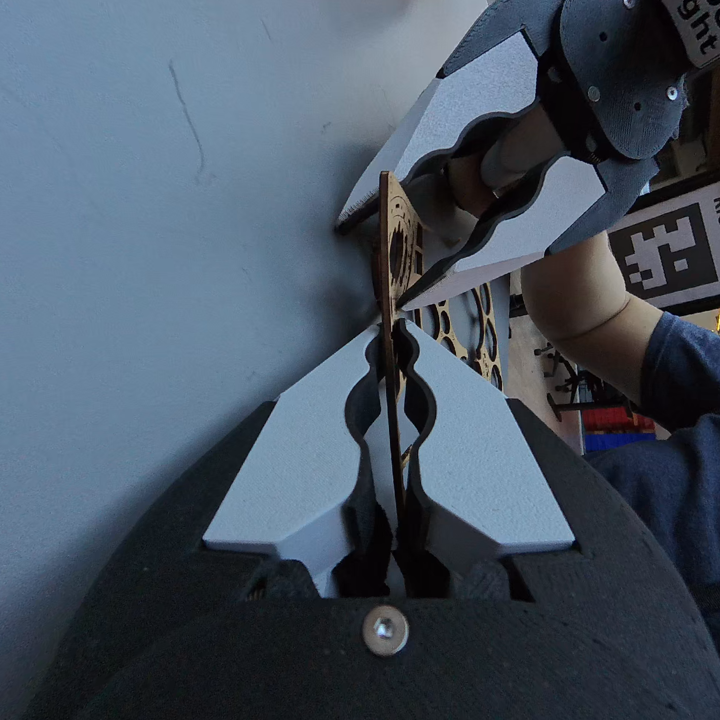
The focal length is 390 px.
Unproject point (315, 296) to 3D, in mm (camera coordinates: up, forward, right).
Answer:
(22, 133, -14)

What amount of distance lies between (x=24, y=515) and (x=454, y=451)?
76 millimetres

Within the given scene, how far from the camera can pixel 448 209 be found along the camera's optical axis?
24.2 cm

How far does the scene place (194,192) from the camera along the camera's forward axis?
0.334ft

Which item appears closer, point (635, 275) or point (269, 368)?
point (269, 368)

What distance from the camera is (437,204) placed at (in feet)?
0.75

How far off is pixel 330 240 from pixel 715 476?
1.090ft

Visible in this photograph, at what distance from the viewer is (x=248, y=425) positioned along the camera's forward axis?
91mm

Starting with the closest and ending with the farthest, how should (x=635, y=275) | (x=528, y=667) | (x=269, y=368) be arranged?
(x=528, y=667) → (x=269, y=368) → (x=635, y=275)

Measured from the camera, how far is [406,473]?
160 mm

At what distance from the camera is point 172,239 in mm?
96

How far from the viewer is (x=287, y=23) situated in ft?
0.46

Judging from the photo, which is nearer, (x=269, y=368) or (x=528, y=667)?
(x=528, y=667)

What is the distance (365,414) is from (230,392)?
0.04m

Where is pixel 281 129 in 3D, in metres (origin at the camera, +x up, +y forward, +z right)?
(0.076, 0.130, -0.025)

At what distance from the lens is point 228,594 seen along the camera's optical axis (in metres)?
0.06

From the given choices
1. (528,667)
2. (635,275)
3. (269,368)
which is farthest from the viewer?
(635,275)

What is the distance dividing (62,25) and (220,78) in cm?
3.8

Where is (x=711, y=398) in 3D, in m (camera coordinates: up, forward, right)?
(-0.035, 0.321, 0.321)

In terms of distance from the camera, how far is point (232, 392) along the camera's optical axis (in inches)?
4.04

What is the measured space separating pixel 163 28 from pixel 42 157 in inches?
2.00

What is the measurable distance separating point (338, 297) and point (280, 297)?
29mm

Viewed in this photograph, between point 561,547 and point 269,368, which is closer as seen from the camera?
point 561,547
